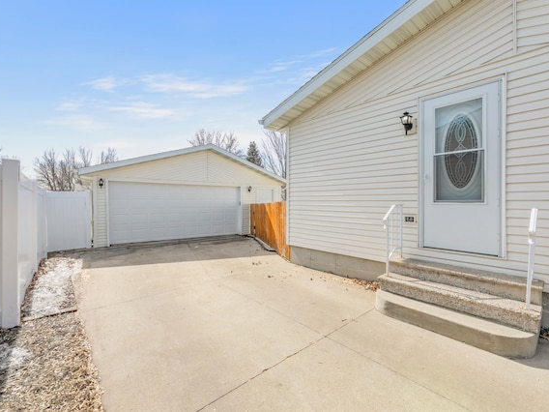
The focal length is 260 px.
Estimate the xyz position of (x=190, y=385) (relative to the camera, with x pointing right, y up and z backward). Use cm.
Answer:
(-68, -147, -211)

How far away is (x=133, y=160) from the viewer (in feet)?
29.9

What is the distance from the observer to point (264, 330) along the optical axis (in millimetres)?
3055

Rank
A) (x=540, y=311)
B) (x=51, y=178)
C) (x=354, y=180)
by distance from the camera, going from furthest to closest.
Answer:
1. (x=51, y=178)
2. (x=354, y=180)
3. (x=540, y=311)

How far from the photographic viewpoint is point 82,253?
308 inches

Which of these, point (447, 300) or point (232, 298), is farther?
point (232, 298)

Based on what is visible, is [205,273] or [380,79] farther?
[205,273]

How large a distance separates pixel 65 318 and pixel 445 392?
171 inches

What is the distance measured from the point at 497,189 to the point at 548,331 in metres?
1.73

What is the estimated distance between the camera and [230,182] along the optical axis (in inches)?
447

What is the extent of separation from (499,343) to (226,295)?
137 inches

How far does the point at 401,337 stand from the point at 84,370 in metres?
3.16

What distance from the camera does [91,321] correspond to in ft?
11.1

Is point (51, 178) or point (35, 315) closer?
point (35, 315)

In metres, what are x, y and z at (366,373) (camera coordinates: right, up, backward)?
(0.81, -1.47, -2.23)

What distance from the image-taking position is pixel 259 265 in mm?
6230

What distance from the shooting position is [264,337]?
289cm

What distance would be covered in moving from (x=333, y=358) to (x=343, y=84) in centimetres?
479

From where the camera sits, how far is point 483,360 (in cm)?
239

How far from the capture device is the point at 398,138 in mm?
4277

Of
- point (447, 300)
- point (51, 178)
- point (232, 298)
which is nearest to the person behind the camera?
point (447, 300)

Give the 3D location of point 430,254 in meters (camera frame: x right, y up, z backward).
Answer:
(2.39, -0.75, -3.88)

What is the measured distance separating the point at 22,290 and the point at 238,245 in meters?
5.79
